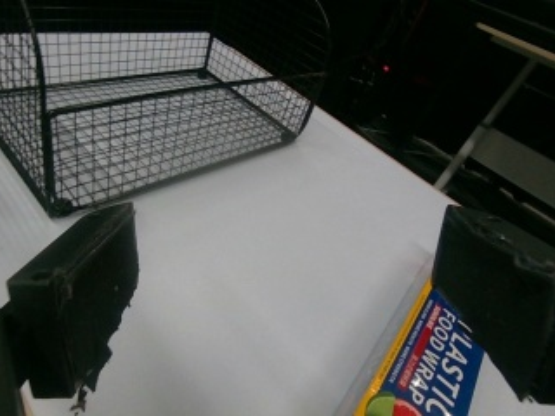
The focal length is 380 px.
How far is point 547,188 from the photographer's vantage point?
63.70 inches

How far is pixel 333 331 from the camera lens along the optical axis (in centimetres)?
29.9

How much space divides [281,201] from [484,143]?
1623 millimetres

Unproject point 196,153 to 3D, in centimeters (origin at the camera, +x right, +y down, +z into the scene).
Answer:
(-9.0, -6.0, 41.2)

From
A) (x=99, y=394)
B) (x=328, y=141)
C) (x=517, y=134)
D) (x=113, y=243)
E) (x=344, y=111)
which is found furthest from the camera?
(x=344, y=111)

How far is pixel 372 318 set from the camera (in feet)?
1.056

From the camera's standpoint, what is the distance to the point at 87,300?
0.203ft

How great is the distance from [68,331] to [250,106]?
505 millimetres

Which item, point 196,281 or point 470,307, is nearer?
point 470,307

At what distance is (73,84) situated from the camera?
1.420 feet

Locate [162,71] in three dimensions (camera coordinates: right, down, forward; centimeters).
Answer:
(-16.5, -19.5, 52.6)

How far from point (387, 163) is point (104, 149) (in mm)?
370

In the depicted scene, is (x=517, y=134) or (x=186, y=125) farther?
(x=517, y=134)

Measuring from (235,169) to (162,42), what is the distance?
326 millimetres

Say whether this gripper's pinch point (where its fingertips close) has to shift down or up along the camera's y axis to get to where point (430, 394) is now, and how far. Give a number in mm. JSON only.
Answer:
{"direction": "down", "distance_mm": 101}

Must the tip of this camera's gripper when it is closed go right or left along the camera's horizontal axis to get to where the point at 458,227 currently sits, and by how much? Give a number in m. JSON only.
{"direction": "right", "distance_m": 0.039}

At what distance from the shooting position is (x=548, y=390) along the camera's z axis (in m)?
0.067

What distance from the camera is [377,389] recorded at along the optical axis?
214 mm

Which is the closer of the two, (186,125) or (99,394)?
(99,394)

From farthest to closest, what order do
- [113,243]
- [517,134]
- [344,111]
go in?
[344,111]
[517,134]
[113,243]

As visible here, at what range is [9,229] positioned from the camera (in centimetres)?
26.8

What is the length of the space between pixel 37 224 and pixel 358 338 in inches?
10.53

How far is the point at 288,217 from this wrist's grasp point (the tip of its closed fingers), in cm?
27.2

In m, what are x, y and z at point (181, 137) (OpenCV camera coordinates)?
(-0.111, -0.080, 0.424)

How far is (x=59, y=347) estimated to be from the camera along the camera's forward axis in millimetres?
56

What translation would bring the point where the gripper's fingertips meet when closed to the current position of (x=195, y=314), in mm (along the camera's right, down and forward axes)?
(-60, 71, 156)
